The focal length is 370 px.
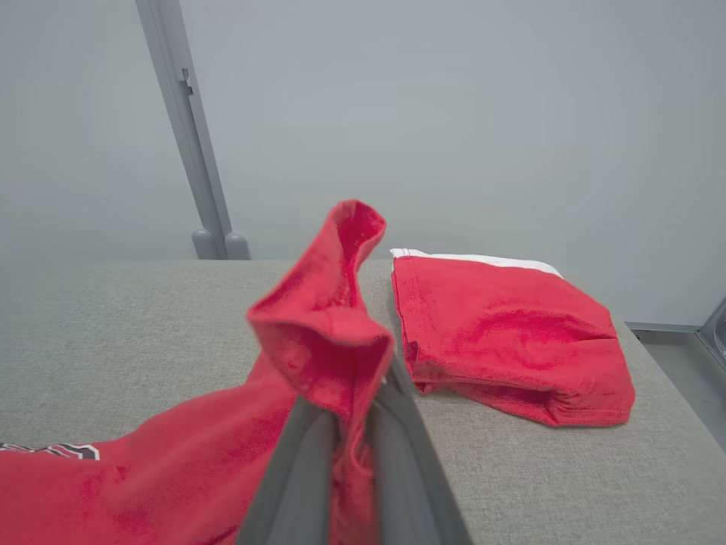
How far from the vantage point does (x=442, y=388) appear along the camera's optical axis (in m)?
0.261

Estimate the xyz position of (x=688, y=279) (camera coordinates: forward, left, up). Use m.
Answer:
(0.693, -0.595, -0.013)

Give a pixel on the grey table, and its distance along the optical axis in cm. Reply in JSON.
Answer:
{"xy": [54, 341], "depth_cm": 28.7}

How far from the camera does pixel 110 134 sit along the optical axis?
1.951ft

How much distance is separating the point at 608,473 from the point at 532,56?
19.65 inches

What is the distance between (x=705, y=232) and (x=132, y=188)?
0.977 m

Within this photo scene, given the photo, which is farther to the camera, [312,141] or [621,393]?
[312,141]

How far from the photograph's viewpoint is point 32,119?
57.9cm

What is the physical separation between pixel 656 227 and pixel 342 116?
0.542 m

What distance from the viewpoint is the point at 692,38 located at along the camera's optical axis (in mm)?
480

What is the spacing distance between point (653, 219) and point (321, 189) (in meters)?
0.547

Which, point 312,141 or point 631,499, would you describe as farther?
point 312,141

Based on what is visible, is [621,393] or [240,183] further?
[240,183]

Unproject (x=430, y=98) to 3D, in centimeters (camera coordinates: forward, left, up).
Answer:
(54.5, -9.3, 24.3)

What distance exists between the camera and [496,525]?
0.192 meters

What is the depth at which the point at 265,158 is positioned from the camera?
1.980 ft

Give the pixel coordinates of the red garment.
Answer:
[311, 355]

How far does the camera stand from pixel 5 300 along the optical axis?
335mm

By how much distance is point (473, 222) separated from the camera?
2.145 ft
